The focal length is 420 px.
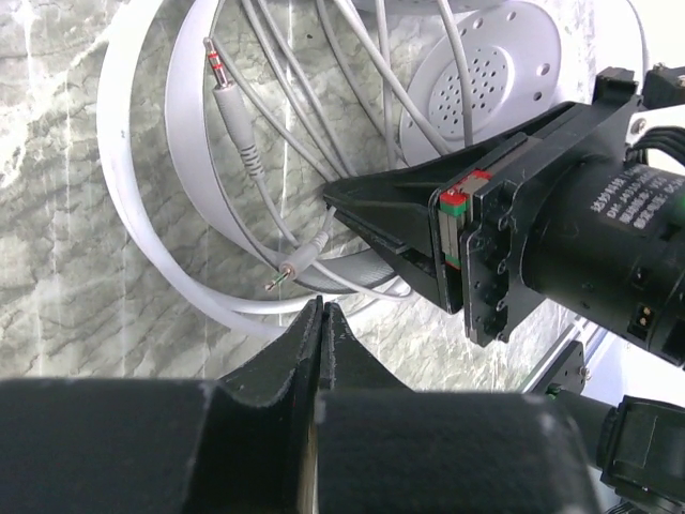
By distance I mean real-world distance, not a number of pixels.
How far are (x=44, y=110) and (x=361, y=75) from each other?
159 millimetres

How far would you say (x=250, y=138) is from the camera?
0.160 metres

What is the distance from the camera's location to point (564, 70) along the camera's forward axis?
0.193m

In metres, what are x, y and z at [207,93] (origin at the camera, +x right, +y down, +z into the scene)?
(-0.058, -0.072, 0.181)

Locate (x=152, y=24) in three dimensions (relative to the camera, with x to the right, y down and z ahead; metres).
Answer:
(-0.075, -0.094, 0.166)

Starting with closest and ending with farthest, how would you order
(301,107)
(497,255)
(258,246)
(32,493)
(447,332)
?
(32,493) < (497,255) < (258,246) < (301,107) < (447,332)

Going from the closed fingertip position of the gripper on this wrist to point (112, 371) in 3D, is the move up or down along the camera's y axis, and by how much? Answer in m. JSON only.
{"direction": "down", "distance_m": 0.028}

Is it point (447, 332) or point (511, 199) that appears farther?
point (447, 332)

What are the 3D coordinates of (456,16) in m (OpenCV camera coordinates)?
(0.065, -0.137, 0.234)

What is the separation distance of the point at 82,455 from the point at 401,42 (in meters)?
0.278

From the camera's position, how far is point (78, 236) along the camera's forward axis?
0.515 ft

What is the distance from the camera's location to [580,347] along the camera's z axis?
0.487 meters

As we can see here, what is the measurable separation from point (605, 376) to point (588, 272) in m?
0.566

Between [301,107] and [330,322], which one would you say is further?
[301,107]

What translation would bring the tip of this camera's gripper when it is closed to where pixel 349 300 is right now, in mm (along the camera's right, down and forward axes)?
(11, 7, 101)

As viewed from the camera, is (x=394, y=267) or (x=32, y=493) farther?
(x=394, y=267)

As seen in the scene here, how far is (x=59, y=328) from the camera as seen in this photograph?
15.6 centimetres

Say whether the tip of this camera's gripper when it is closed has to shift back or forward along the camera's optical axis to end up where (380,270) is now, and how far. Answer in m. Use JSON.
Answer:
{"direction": "forward", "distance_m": 0.070}

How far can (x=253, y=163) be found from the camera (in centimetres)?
16.8

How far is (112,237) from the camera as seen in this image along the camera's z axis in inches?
6.48

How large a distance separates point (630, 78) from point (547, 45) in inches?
2.39

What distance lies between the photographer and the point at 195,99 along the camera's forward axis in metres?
0.151

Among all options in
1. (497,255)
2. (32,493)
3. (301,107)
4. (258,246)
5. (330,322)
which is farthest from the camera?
(301,107)

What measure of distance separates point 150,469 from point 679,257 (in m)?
0.140

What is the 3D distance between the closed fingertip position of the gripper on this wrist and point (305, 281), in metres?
0.051

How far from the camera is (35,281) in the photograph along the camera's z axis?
0.150 m

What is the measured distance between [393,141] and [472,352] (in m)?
0.194
